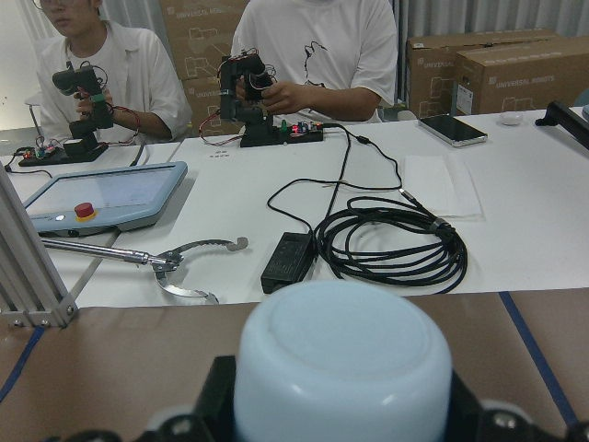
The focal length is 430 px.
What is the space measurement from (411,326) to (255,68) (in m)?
1.02

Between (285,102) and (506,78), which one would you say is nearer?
(285,102)

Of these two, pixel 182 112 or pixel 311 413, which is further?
pixel 182 112

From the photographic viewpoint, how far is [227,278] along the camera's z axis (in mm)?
612

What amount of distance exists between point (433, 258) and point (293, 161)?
0.42m

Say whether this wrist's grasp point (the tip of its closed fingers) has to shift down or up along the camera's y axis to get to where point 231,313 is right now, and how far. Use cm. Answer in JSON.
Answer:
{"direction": "down", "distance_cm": 3.9}

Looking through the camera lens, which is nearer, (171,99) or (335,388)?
(335,388)

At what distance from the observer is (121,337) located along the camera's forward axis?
17.06 inches

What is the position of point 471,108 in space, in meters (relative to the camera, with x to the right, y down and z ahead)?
(0.998, -0.643, 2.437)

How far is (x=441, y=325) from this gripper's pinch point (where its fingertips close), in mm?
278

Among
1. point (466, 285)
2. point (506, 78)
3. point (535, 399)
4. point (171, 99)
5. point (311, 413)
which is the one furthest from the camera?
point (506, 78)

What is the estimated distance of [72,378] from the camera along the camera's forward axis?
39.6 cm

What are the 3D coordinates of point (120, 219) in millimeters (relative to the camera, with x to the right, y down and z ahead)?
(-296, -2, 720)

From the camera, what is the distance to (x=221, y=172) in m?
0.91

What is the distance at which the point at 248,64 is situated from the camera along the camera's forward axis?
103.2cm

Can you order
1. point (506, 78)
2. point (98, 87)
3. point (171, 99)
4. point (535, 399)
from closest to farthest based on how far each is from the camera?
1. point (535, 399)
2. point (98, 87)
3. point (171, 99)
4. point (506, 78)

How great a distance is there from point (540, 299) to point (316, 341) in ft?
1.27

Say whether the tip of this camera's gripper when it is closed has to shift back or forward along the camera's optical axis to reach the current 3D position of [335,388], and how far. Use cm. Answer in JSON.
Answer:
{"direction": "back", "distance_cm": 6.0}

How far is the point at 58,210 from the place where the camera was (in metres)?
0.78

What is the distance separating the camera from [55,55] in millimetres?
1316

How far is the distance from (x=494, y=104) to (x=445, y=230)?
2.03 m

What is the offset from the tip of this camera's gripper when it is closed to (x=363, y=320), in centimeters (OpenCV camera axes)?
(0.7, -2.9, -3.7)

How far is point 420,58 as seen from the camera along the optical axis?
8.844 feet

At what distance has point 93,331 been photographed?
1.453ft

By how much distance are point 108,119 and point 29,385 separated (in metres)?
0.78

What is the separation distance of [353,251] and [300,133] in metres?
0.48

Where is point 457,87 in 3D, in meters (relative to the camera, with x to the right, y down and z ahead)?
(0.969, -0.800, 2.570)
